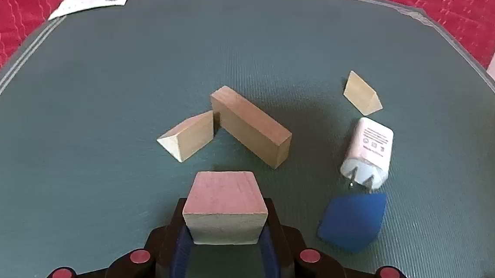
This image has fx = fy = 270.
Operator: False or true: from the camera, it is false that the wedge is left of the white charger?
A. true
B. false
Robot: B.
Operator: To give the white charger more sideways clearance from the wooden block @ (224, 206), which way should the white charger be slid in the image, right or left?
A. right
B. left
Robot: A.
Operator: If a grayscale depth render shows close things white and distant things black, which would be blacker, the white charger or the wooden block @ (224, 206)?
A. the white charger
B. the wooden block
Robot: A.
